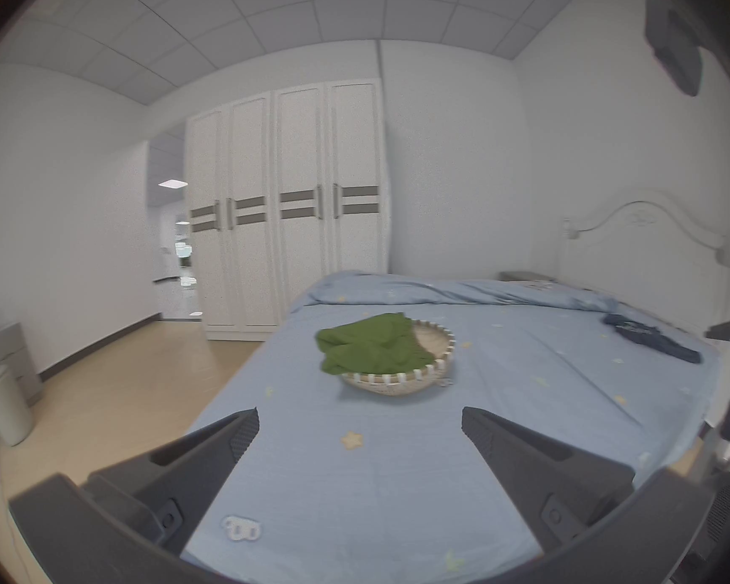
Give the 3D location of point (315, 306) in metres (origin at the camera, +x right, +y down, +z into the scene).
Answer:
(-0.234, 0.069, 1.018)

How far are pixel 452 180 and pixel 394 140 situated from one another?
2.132 ft

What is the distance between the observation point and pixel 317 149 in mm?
1336

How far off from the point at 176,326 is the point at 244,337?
127.5 centimetres

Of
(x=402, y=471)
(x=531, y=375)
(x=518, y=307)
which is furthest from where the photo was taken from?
(x=518, y=307)

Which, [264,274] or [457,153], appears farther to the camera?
[457,153]

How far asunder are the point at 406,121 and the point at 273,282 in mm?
1862

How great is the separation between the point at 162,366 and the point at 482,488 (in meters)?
2.008

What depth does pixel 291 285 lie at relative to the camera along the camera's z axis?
1.555 m

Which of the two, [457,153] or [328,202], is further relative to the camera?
[457,153]

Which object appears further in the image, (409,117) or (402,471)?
(409,117)

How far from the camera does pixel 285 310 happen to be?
1597 millimetres

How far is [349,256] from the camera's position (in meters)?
1.513

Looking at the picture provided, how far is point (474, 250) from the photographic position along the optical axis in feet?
6.572

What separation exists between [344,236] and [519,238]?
180.8 centimetres

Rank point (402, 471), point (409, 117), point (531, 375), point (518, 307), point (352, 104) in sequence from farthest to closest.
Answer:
point (409, 117)
point (352, 104)
point (518, 307)
point (531, 375)
point (402, 471)

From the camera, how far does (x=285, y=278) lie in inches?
60.67

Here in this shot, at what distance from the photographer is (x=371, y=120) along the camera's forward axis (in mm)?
1292

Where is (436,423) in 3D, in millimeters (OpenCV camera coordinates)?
(124, 224, 329)

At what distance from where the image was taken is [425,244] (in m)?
2.005

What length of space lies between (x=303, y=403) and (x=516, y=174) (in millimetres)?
2611

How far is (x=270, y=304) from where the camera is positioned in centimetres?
158.5

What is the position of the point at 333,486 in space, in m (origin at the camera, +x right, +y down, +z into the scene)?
(-0.038, 0.253, 0.221)
